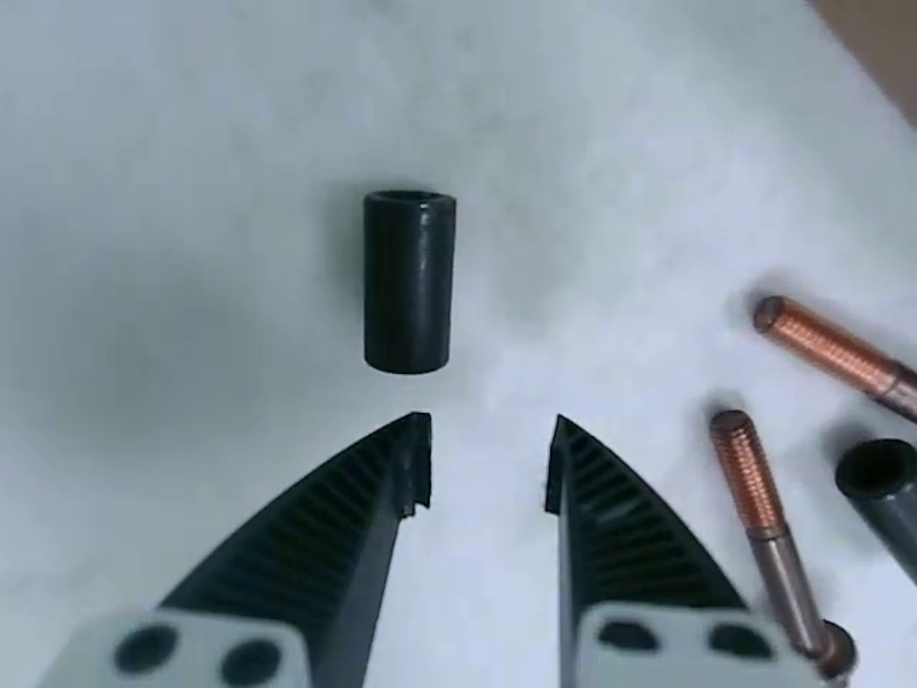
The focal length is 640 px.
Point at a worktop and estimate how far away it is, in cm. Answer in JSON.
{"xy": [159, 129], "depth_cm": 12.7}
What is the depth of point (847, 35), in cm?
12.1
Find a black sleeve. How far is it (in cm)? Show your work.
Pixel: (409, 280)
Edge pixels: (364, 282), (452, 282)
Apparent span = 452 - 364 = 88 px
True span ≈ 1.7 cm
Distance = focal length × true span / apparent span = 640 × 1.7 / 88 = 12.4 cm
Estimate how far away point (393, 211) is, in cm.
11.6
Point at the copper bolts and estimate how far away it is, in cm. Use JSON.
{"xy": [752, 480], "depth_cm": 14.3}
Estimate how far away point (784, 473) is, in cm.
15.2
